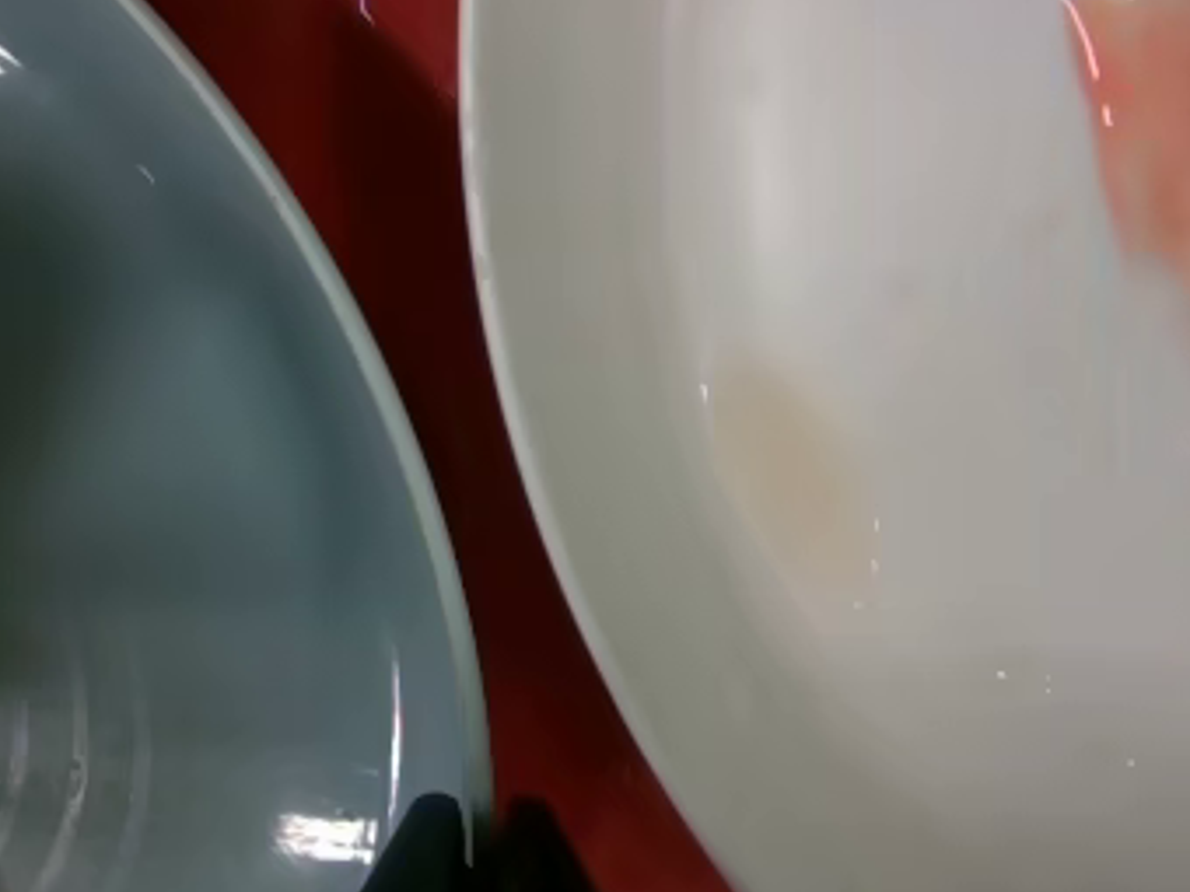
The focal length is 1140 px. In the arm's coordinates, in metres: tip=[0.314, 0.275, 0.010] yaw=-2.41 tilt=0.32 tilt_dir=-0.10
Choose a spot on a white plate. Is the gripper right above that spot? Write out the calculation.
White plate: pixel (1093, 627)
Spot straight below the gripper: (505, 780)
Gap right in the image ≈ 0.049 m
Gap up in the image ≈ 0.018 m
Image right, in the arm's axes = (cos(yaw), sin(yaw)) = (cos(-2.41), sin(-2.41)) = (-0.744, -0.668)
Image up, in the arm's axes = (-sin(yaw), cos(yaw)) = (0.668, -0.744)
Move = gap right · image right + gap up · image up = 0.049 · (-0.744, -0.668) + 0.018 · (0.668, -0.744) = (-0.024, -0.046) m
Goal = tip + move = (0.314, 0.275) + (-0.024, -0.046) = (0.290, 0.229) m
Length of the move = √((-0.024)² + (-0.046)²) = 0.052 m
Lined up (within 0.02 m)? 0.052 ≥ 0.02, so no
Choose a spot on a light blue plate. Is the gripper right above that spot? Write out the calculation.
Light blue plate: pixel (120, 655)
Spot straight below the gripper: (505, 780)
Gap right in the image ≈ -0.040 m
Gap up in the image ≈ 0.008 m
Image right, in the arm's axes = (cos(yaw), sin(yaw)) = (cos(-2.41), sin(-2.41)) = (-0.744, -0.668)
Image up, in the arm's axes = (-sin(yaw), cos(yaw)) = (0.668, -0.744)
Move = gap right · image right + gap up · image up = -0.040 · (-0.744, -0.668) + 0.008 · (0.668, -0.744) = (0.035, 0.021) m
Goal = tip + move = (0.314, 0.275) + (0.035, 0.021) = (0.349, 0.296) m
Length of the move = √(0.035² + 0.021²) = 0.041 m
Lined up (within 0.02 m)? 0.041 ≥ 0.02, so no
